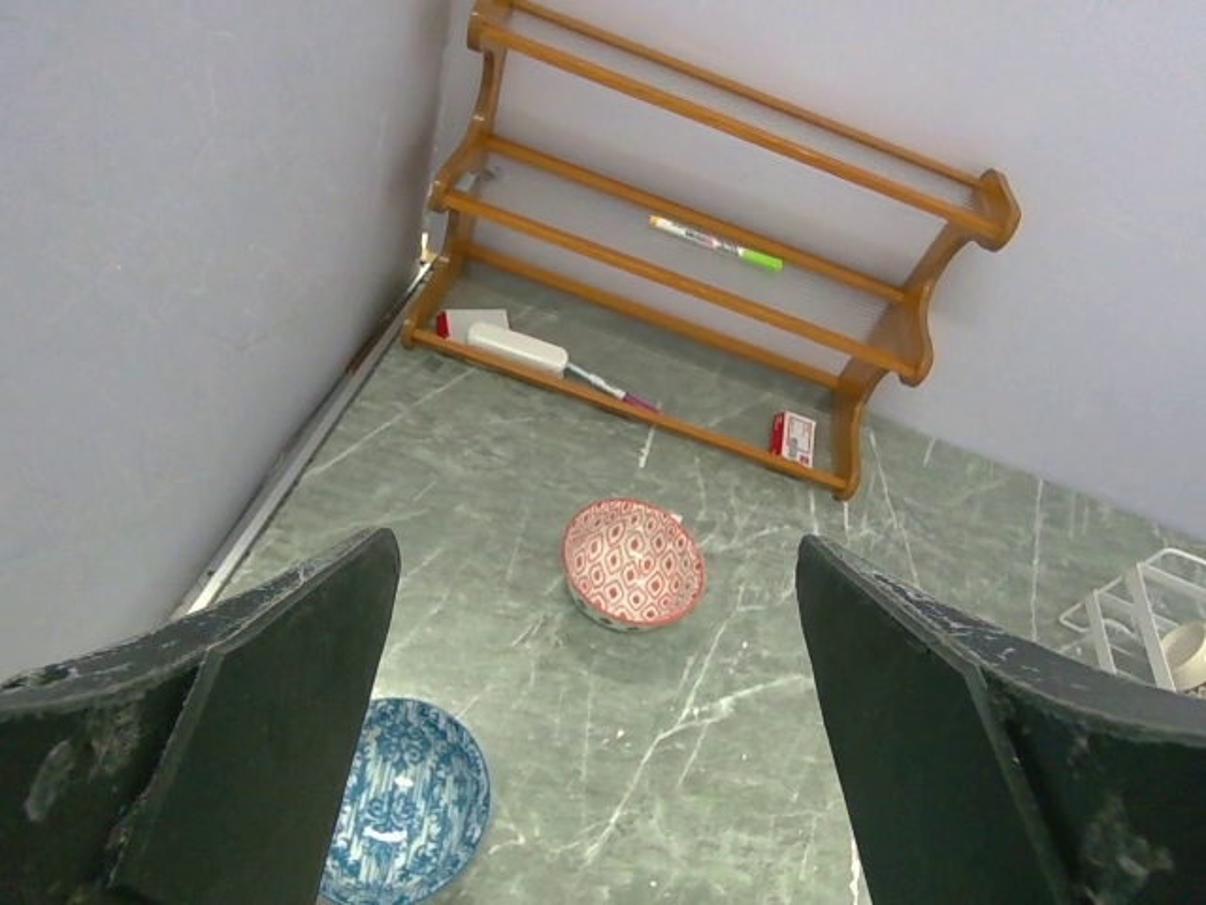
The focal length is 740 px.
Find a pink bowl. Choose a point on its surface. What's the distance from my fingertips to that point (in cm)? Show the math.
Where the fingertips would meet: pixel (606, 551), depth: about 14.9 cm
Pink bowl: pixel (634, 564), depth: about 63.8 cm
Ahead = object depth - fingertip depth = 63.8 - 14.9 = 48.9 cm
Right of the fingertips: about 2.7 cm
Down from the fingertips: about 7.3 cm
Total distance = sqrt(ahead^2 + right^2 + down^2) = sqrt(48.9^2 + 2.7^2 + 7.3^2) = 49.5 cm
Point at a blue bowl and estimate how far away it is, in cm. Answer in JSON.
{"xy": [417, 796], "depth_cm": 47.3}
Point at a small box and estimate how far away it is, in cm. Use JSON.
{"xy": [794, 432], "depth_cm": 79.9}
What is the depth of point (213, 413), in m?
0.49
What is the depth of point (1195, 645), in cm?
74.4
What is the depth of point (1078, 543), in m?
0.86
